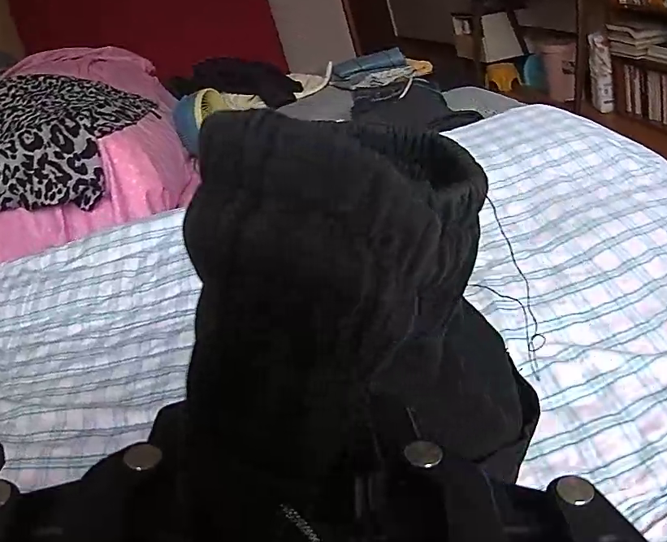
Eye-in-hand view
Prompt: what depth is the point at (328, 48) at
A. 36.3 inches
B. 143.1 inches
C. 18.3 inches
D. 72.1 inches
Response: B.

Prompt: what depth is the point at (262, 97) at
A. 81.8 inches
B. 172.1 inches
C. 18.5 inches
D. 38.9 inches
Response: A.

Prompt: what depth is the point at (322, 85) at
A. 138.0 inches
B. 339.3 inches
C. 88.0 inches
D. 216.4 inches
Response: C.

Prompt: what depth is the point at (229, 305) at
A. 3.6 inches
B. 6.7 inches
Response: A.

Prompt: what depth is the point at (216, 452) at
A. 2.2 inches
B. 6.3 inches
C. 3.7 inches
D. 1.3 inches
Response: C.

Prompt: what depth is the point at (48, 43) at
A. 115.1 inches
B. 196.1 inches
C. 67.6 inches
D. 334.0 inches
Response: A.

